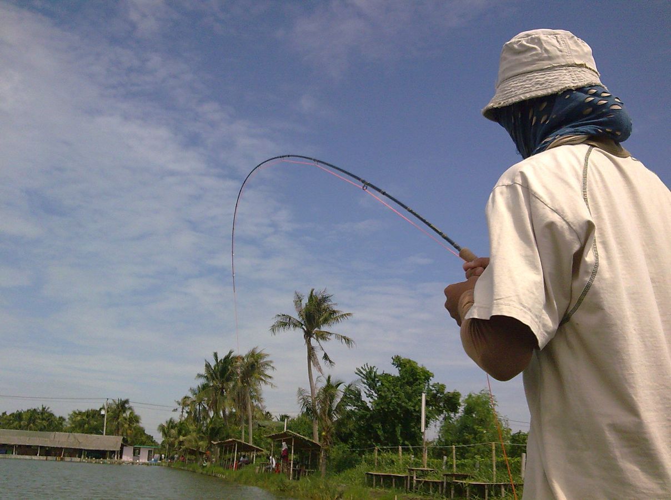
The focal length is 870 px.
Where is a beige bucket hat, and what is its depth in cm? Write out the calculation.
Position in the image: (541, 67)
Edge pixels: (482, 110), (591, 50)
Size in the image = sqrt((591 - 482)^2 + (110 - 50)^2) = 124 px
True size: about 27.8 cm
Distance from the camera = focal length * true size / size in the image = 870 * 27.8 / 124 = 195.0 cm
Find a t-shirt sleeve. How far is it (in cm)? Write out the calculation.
Position in the image: (526, 262)
Edge pixels: (522, 186), (541, 348)
Size in the image = sqrt((541 - 522)^2 + (348 - 186)^2) = 163 px
True size: about 30.9 cm
Distance from the camera = focal length * true size / size in the image = 870 * 30.9 / 163 = 164.9 cm
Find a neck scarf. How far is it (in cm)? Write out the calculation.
Position in the image: (564, 119)
Edge pixels: (501, 125), (626, 112)
Size in the image = sqrt((626 - 501)^2 + (125 - 112)^2) = 126 px
True size: about 27.4 cm
Distance from the camera = focal length * true size / size in the image = 870 * 27.4 / 126 = 189.2 cm
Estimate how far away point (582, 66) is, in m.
1.928
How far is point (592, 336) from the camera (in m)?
1.625
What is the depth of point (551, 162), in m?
1.746
